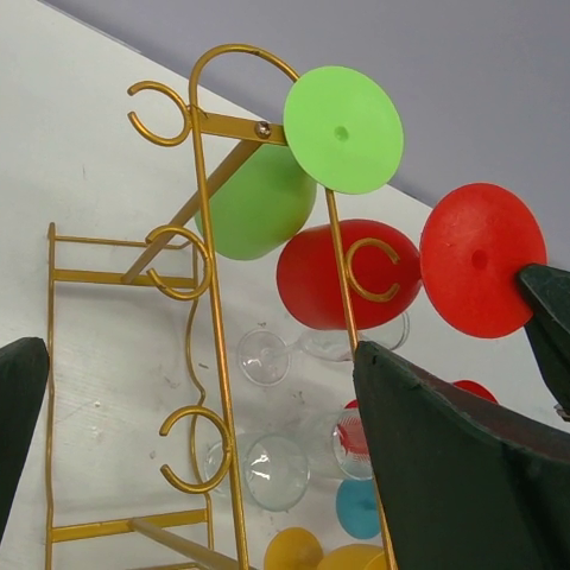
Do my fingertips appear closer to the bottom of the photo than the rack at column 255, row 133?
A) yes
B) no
A
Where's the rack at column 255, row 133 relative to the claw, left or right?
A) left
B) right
B
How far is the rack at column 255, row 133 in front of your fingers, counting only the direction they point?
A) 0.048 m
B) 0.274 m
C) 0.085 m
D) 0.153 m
D
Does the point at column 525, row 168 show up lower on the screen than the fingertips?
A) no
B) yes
A
